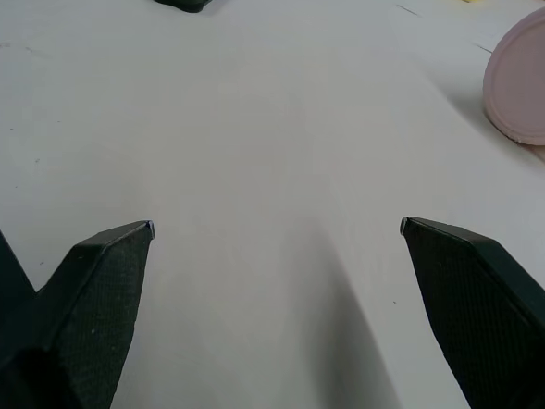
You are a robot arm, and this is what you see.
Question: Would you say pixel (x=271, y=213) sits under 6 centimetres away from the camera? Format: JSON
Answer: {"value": false}

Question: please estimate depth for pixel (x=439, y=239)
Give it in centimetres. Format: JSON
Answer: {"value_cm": 8.4}

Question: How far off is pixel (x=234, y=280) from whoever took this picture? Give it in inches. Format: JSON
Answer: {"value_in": 4.9}

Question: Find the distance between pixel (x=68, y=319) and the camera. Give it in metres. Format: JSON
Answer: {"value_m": 0.056}

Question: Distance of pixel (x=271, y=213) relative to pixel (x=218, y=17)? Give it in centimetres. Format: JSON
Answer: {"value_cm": 19.1}

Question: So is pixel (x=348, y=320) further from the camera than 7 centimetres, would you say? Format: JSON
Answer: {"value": true}

